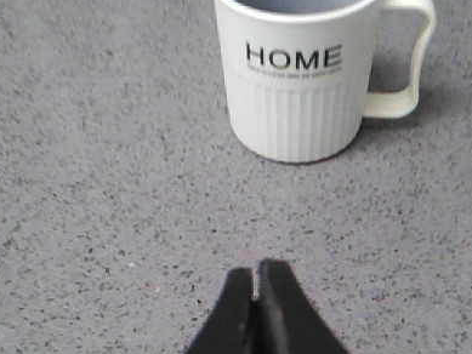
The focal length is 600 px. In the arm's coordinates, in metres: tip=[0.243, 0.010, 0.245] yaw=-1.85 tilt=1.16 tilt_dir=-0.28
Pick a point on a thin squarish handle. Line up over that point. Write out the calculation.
Thin squarish handle: at (420, 45)
Where the gripper would land: below the picture
Error right in the picture ~ 0.078 m
Error up in the picture ~ 0.185 m
Picture right, in the arm's axes = (cos(yaw), sin(yaw)) = (cos(-1.85), sin(-1.85)) = (-0.276, -0.961)
Picture up, in the arm's axes = (-sin(yaw), cos(yaw)) = (0.961, -0.276)
Move = error right * picture right + error up * picture up = 0.078 * (-0.276, -0.961) + 0.185 * (0.961, -0.276) = (0.156, -0.126) m
New position = tip + move = (0.243, 0.010) + (0.156, -0.126) = (0.399, -0.116) m
Length of the move = sqrt(0.156**2 + (-0.126)**2) = 0.201 m
Lined up before moving (within 0.02 m)? 0.201 >= 0.02, so no
